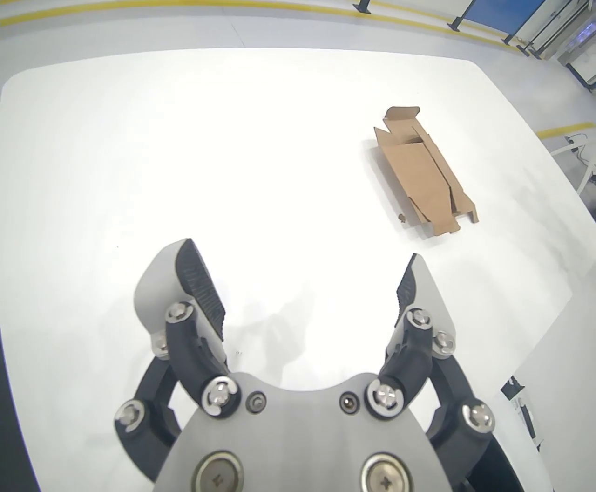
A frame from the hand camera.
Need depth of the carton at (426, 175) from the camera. 11.7 inches, roughly.
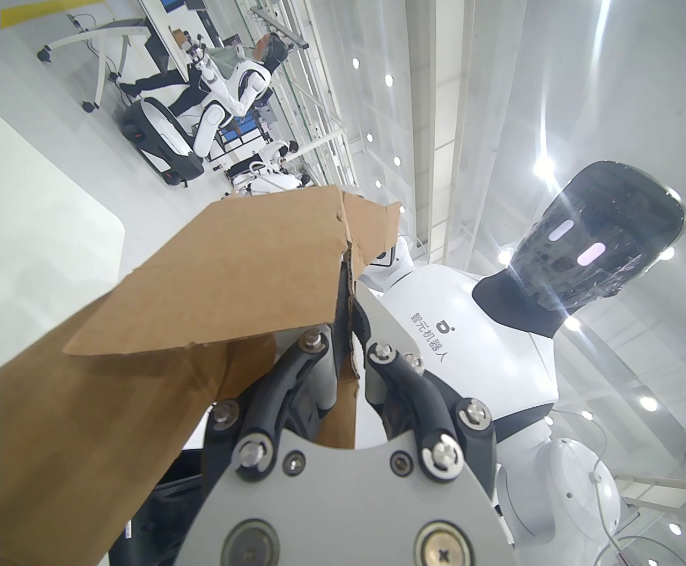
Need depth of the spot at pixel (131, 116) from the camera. 77.4 inches, roughly.
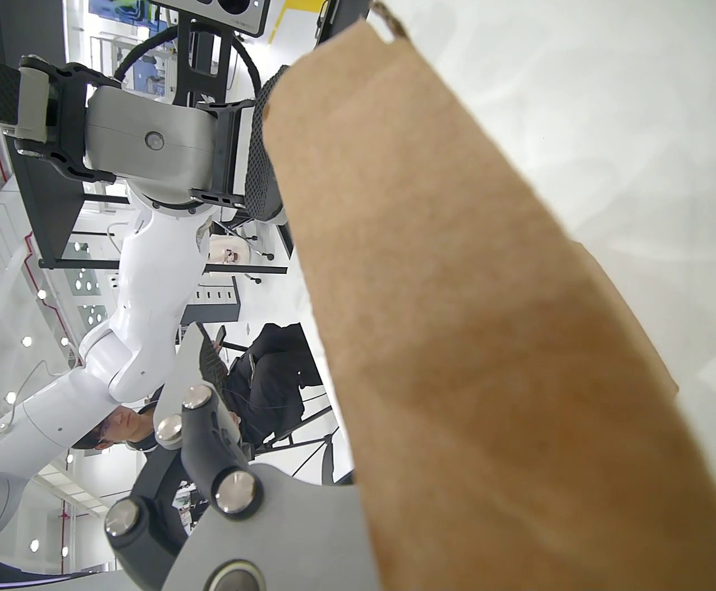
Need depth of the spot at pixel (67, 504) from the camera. 146.4 inches, roughly.
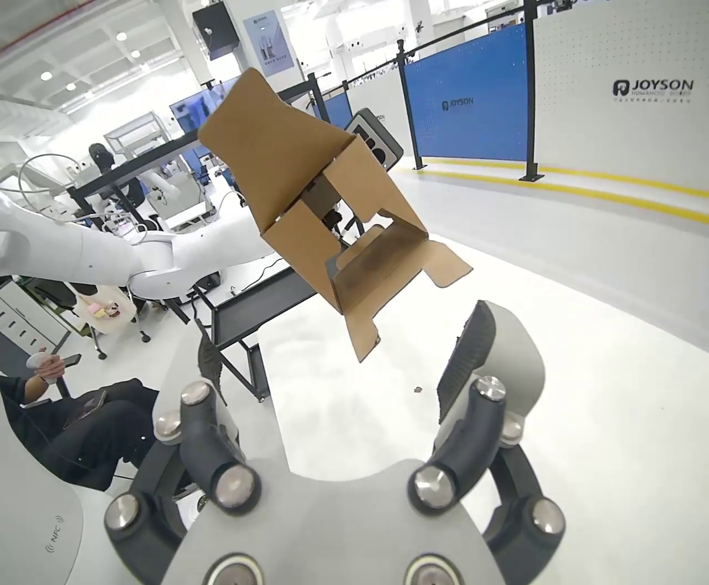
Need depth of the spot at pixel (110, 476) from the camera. 28.4 inches, roughly.
